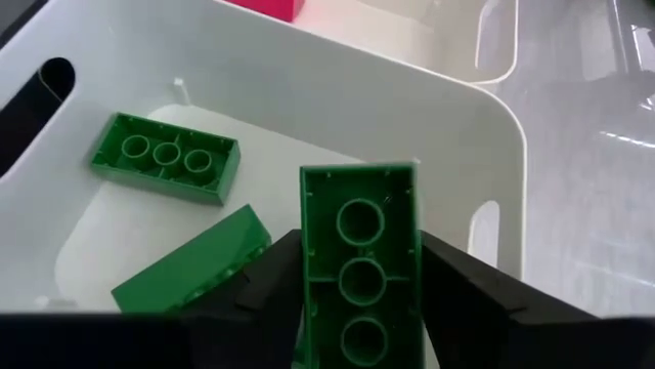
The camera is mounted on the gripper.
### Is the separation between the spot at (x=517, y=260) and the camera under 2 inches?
no

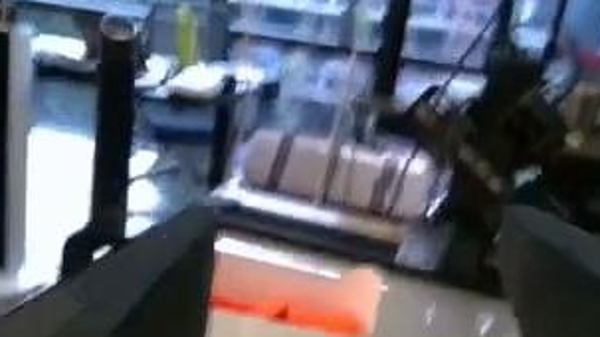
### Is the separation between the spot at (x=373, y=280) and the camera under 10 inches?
no

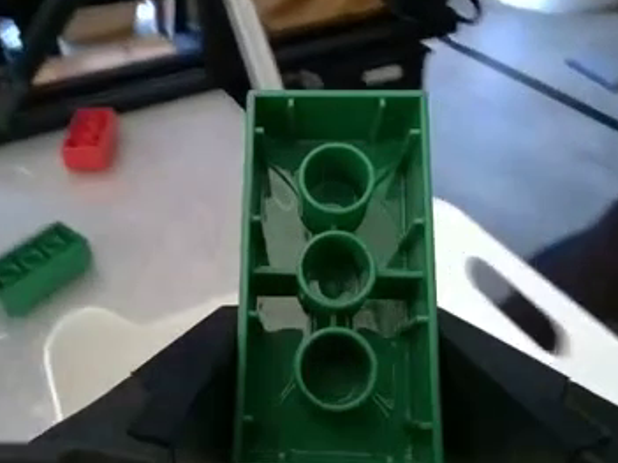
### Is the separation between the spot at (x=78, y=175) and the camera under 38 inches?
yes

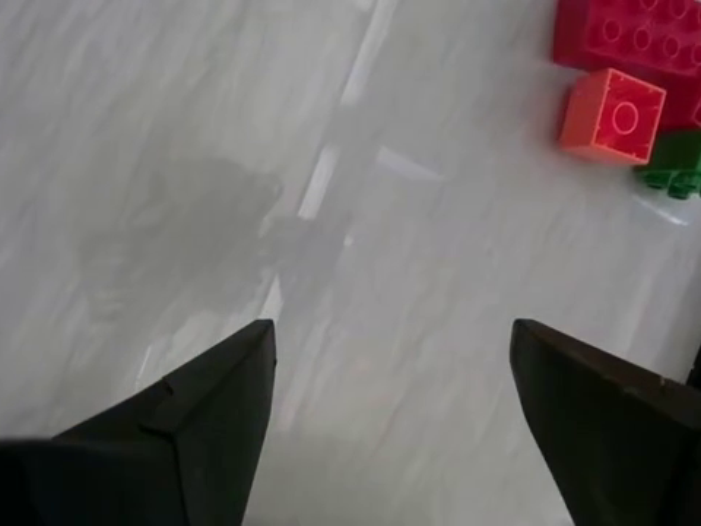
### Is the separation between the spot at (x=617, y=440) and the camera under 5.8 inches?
yes

